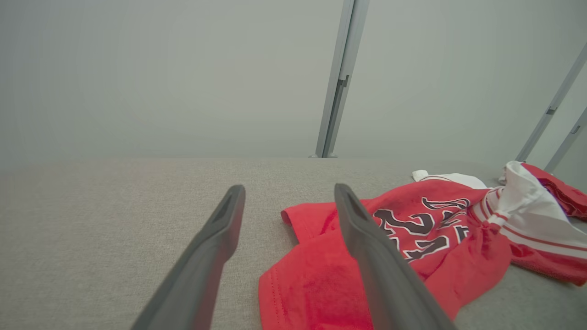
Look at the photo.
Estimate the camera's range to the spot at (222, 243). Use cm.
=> It's roughly 7.6 cm from the lens.
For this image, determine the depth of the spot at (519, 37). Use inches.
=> Somewhere near 28.6 in.
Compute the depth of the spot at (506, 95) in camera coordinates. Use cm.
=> Maybe 83.2 cm.
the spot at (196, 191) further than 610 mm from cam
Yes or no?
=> no
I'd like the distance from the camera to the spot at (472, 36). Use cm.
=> Its depth is about 69.8 cm.
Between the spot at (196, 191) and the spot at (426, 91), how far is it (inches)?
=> Estimated: 31.2 in.
